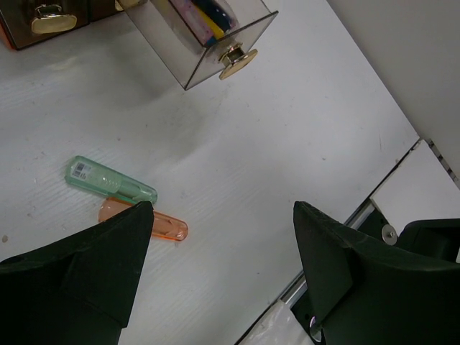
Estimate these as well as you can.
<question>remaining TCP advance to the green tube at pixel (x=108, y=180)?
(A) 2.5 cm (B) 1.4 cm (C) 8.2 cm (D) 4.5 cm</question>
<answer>C</answer>
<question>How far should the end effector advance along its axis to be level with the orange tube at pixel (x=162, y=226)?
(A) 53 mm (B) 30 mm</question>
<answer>A</answer>
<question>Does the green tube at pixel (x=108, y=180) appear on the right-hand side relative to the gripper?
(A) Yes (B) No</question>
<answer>B</answer>
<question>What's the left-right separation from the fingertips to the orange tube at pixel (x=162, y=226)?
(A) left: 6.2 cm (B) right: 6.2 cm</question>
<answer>A</answer>
